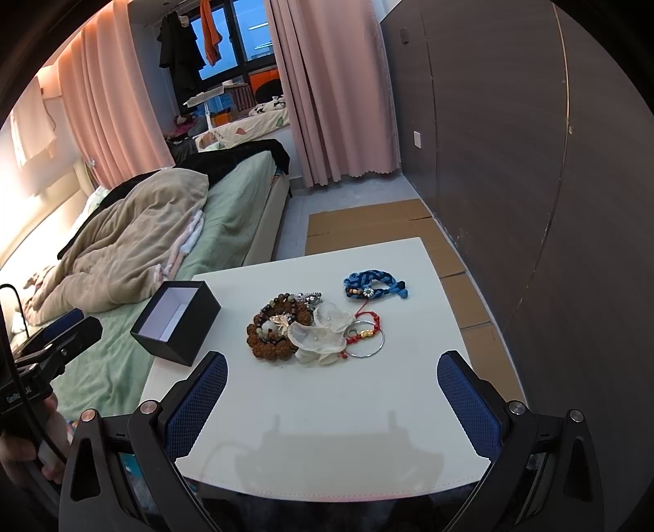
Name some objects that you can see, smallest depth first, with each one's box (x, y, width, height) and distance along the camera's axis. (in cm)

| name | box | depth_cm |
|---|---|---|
| white fabric flower | [288, 322, 58, 43] | 28.4 |
| brown beaded bracelet | [247, 293, 66, 69] | 29.2 |
| red string bracelet | [346, 311, 35, 34] | 29.4 |
| white fabric flower | [314, 302, 40, 32] | 31.9 |
| blue braided bracelet | [344, 270, 64, 30] | 34.2 |
| black open box | [130, 281, 91, 85] | 36.8 |
| brown cardboard sheet | [461, 324, 63, 78] | 64.8 |
| brown cardboard sheet | [441, 273, 49, 56] | 79.8 |
| brown cardboard sheet | [423, 239, 42, 40] | 98.0 |
| brown cardboard sheet | [307, 199, 124, 37] | 140.0 |

